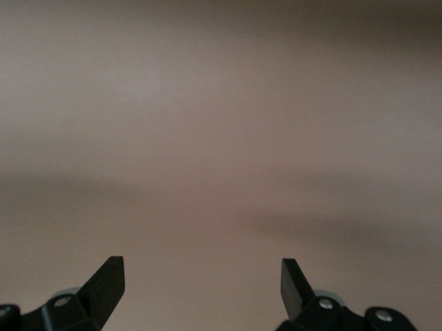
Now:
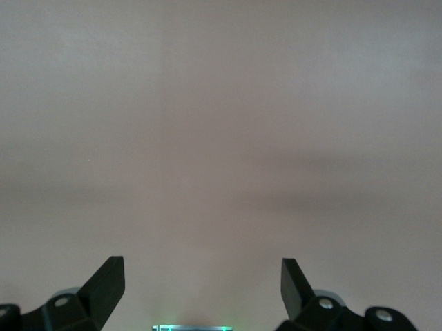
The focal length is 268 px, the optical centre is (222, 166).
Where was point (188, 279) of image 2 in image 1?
out of view
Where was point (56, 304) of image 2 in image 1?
on the gripper
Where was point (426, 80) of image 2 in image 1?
out of view
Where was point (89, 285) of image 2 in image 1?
on the gripper
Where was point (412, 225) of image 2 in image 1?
out of view
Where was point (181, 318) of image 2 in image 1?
out of view
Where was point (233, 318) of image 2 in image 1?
out of view
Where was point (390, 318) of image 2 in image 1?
on the gripper
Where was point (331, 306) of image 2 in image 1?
on the gripper
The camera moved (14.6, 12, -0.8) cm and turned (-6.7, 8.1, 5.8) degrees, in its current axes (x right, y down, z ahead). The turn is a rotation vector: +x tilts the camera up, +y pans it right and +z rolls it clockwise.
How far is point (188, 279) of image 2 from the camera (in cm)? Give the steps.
Same point in image 1: out of view, so can't triangulate
Depth by eye ≈ 61.0 cm
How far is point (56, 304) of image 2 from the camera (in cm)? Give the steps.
Same point in image 1: it moves with the camera, so can't triangulate
Depth by eye ≈ 10.3 cm
